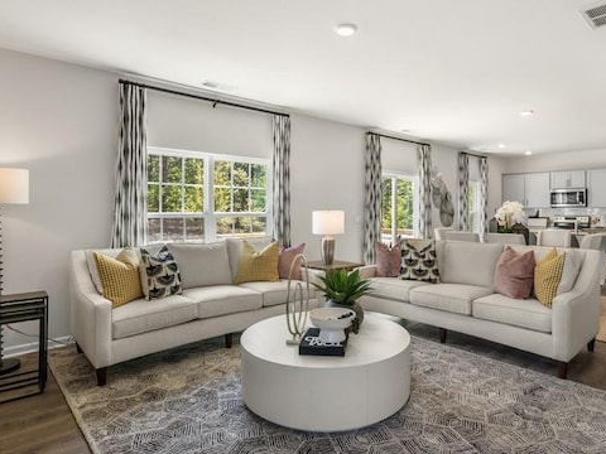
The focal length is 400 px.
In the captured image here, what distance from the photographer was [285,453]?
2.11 meters

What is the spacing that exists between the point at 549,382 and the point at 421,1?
287cm

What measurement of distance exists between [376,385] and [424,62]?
2.94 m

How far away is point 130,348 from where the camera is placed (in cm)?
315

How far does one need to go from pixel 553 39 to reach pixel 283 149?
3278 millimetres

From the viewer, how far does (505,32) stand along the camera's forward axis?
9.88 ft

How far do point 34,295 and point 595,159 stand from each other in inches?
409

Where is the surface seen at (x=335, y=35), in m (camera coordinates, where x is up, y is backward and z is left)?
(1.52, -3.18, -0.26)

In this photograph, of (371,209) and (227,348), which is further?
(371,209)

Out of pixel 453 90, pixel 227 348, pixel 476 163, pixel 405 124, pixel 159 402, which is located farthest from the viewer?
pixel 476 163

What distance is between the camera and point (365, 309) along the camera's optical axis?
14.9 feet

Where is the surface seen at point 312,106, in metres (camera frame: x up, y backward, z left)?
(1.61, -5.32, -0.14)

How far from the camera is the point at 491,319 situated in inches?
132

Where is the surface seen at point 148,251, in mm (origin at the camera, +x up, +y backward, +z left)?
(-229, -3823, 1428)

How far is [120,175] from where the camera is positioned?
4145 mm

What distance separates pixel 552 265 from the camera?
3.25 m

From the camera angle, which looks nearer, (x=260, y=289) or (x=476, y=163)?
(x=260, y=289)

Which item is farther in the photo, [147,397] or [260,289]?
[260,289]

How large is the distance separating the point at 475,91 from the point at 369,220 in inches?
104

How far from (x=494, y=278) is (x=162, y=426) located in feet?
10.4

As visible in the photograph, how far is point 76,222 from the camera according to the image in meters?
4.00

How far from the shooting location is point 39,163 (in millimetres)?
3814

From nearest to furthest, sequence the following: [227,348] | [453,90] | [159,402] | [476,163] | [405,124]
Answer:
[159,402], [227,348], [453,90], [405,124], [476,163]
